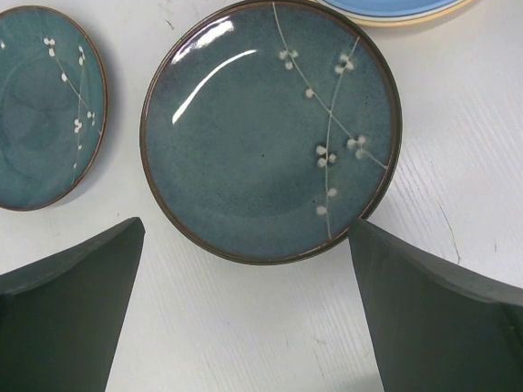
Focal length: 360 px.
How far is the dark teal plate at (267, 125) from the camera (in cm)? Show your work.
Physical size ≈ 21.8 cm
Edges: (170, 218), (371, 42)
Size in the image = √((371 − 170)² + (218 − 42)²) = 267 px
Distance = focal length × physical size / size in the image = 360 × 21.8 / 267 = 29.4 cm
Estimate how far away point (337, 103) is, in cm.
29.1
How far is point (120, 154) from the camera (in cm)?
37.0
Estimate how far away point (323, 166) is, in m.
0.296
